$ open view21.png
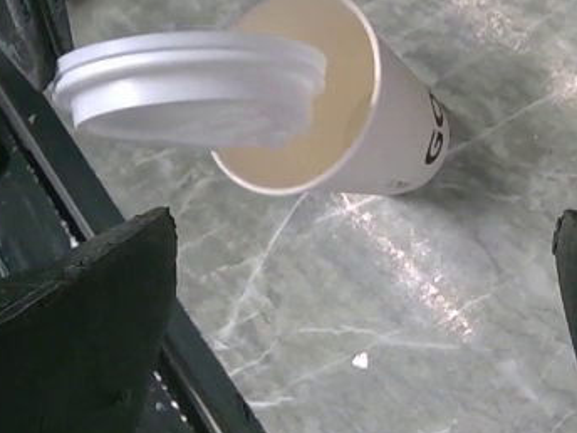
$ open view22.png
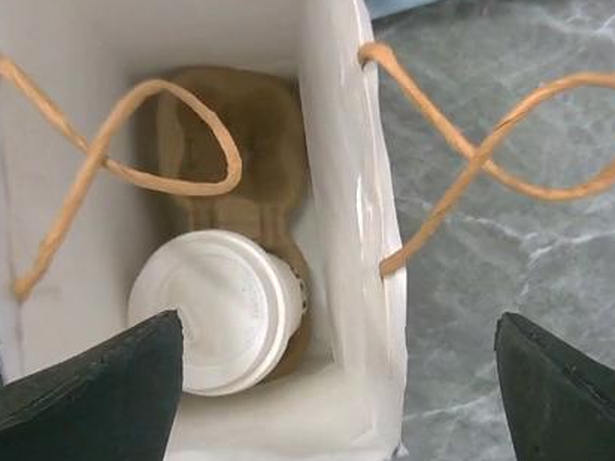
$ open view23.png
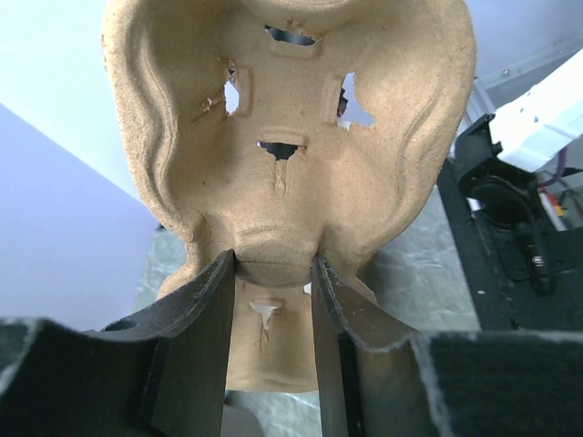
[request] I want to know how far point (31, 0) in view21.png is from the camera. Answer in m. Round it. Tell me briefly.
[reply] 0.20 m or so.
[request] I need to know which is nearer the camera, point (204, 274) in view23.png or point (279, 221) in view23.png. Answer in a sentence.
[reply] Point (204, 274) in view23.png is closer to the camera.
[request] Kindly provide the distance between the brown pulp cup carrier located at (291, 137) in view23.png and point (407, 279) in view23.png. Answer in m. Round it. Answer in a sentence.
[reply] I'd say 0.41 m.
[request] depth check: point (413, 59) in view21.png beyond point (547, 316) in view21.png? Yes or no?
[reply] Yes
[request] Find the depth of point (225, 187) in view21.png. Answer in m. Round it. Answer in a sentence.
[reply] The depth is 0.43 m.
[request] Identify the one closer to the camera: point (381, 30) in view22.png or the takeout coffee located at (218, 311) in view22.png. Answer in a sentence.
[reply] Pretty sure it's the takeout coffee located at (218, 311) in view22.png.
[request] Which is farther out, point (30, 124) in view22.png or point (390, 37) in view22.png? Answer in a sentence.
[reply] The farther one is point (390, 37) in view22.png.
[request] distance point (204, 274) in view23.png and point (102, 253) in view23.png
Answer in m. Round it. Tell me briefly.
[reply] About 0.80 m.
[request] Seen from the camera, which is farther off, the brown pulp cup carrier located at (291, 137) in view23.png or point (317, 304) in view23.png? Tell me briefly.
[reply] the brown pulp cup carrier located at (291, 137) in view23.png
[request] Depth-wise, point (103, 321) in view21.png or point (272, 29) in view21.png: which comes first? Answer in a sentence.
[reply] Pretty sure it's point (103, 321) in view21.png.
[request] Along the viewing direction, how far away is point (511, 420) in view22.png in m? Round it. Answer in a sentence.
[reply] Point (511, 420) in view22.png sits about 0.13 m away.
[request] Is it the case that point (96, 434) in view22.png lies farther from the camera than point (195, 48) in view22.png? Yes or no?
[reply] No
